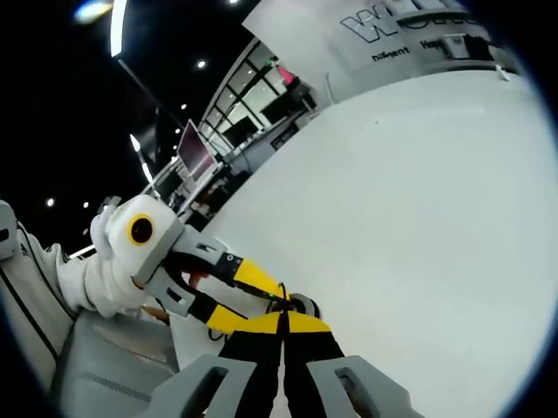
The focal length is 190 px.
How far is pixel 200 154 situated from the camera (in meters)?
0.692

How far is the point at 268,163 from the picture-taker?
2.215 ft

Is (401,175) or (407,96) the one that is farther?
(407,96)

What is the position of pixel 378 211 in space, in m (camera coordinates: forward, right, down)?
(0.176, 0.103, -0.011)

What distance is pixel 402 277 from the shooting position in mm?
113

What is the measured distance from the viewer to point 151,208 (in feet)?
0.420

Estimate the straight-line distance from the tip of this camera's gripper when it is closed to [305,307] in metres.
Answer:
0.015

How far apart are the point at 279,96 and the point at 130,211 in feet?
11.112

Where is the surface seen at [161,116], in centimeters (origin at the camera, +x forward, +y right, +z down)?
(45.6, -40.9, -36.1)

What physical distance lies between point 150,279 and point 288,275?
0.470 feet

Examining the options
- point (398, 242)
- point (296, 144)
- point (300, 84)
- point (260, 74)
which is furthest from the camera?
point (260, 74)

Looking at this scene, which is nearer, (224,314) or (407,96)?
(224,314)

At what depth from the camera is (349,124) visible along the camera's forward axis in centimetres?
44.8

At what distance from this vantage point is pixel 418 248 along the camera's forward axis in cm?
11.8

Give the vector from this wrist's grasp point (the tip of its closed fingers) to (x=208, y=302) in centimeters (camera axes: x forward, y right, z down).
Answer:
(0.3, -6.2, 0.3)

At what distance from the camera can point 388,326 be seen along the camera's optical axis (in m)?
0.095

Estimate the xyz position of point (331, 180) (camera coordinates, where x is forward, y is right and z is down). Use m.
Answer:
(0.284, 0.081, -0.066)

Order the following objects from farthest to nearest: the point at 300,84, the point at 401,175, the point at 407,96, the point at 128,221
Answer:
the point at 300,84 > the point at 407,96 > the point at 401,175 > the point at 128,221

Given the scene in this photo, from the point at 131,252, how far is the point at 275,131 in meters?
2.169

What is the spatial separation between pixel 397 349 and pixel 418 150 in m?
0.245

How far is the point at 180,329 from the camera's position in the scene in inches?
9.56

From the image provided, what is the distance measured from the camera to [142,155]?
318.5 centimetres

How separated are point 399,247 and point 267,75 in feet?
12.134

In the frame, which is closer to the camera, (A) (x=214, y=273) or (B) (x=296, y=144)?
(A) (x=214, y=273)

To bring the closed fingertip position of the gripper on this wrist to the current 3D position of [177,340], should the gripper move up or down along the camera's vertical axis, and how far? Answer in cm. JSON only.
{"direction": "down", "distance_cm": 13.8}

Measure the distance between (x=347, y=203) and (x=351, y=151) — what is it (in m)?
0.154

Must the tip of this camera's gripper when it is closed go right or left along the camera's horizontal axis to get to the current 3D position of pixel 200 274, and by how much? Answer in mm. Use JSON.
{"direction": "left", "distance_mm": 94}
